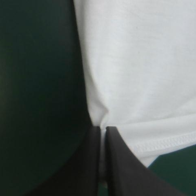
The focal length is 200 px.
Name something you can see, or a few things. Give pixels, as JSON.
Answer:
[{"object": "stitched hem", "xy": [177, 141]}]

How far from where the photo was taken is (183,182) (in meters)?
0.206

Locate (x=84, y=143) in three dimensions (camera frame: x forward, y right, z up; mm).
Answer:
(95, -6, -21)

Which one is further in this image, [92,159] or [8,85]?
[8,85]

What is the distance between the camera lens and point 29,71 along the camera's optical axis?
15.8 centimetres

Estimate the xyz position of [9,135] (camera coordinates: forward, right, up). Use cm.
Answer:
(16.6, -7.1, -3.0)

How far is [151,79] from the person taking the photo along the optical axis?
0.557 feet

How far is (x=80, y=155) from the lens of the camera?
0.086 metres

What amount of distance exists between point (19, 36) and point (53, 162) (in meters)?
0.106

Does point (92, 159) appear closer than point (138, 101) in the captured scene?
Yes

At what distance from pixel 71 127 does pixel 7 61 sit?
0.073m

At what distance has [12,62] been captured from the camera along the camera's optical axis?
0.506 feet

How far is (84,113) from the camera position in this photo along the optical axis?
17.1 cm

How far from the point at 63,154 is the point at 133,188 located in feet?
0.399

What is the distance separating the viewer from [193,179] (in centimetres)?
20.7

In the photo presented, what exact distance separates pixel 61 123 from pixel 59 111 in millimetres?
11

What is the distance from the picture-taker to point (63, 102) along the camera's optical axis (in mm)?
166
